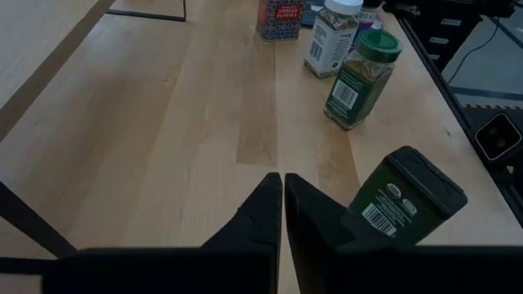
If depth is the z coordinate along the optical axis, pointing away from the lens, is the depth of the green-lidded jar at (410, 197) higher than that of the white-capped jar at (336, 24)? No
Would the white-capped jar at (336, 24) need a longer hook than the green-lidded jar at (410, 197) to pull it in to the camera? Yes
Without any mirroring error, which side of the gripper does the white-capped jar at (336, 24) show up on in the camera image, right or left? Right
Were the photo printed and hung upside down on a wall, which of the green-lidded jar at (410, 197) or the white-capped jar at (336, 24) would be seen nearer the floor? The white-capped jar
